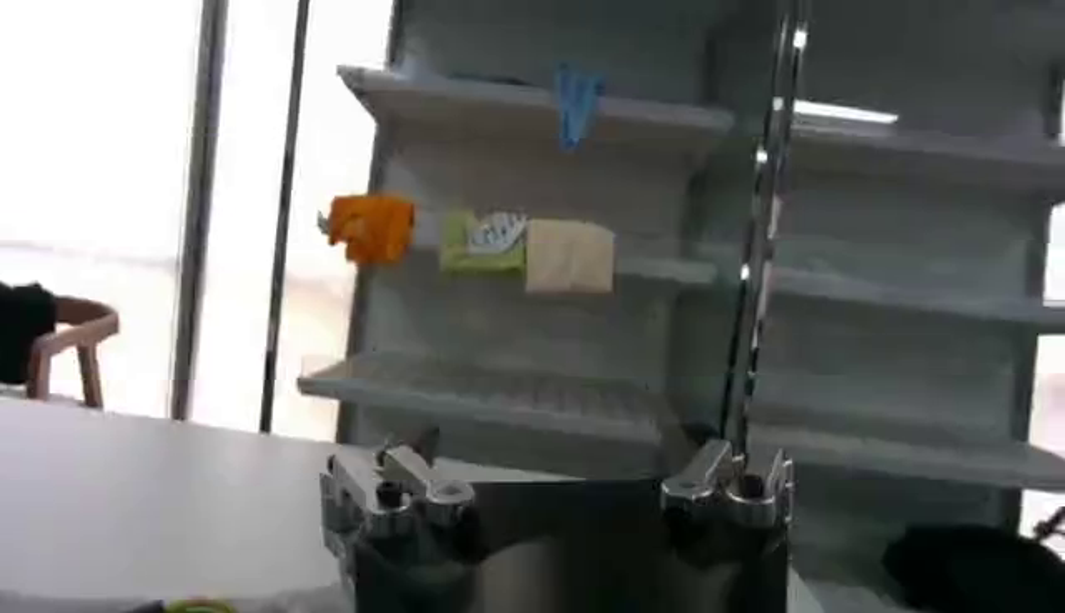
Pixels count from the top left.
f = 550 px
The width across the cloth at x=571, y=245 works out to one hundred eighty-seven millimetres.
The picture puts the cloth at x=571, y=245 at a depth of one thousand one hundred ninety-seven millimetres.
The range from the camera to the fabric at x=460, y=260 is one thousand one hundred ninety-four millimetres.
